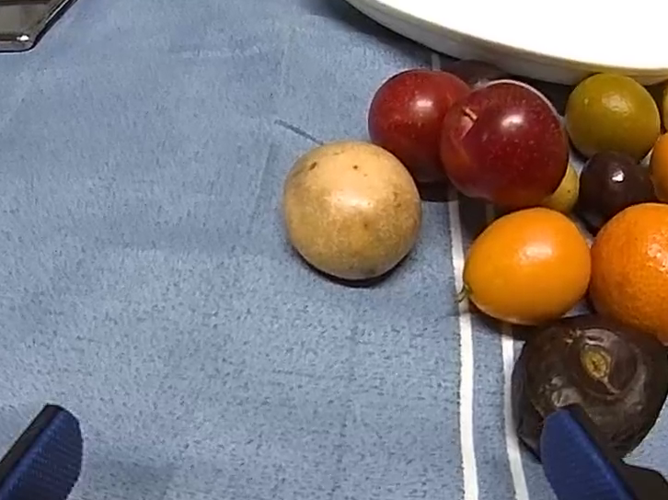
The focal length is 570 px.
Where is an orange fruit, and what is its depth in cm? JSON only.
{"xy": [654, 258], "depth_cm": 14.0}
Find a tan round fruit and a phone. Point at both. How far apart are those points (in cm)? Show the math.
Tan round fruit: at (352, 205), depth ~ 16.1 cm
Phone: at (20, 9), depth ~ 28.7 cm
Gap in the image plane ~ 22.7 cm
Depth gap = 28.7 - 16.1 = 12.6 cm
Straight-line distance = sqrt(gap in the image plane**2 + depth gap**2) = sqrt(22.7**2 + 12.6**2) = 26.0 cm
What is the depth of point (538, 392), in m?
0.132
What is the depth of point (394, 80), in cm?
18.6
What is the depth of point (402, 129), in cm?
18.0
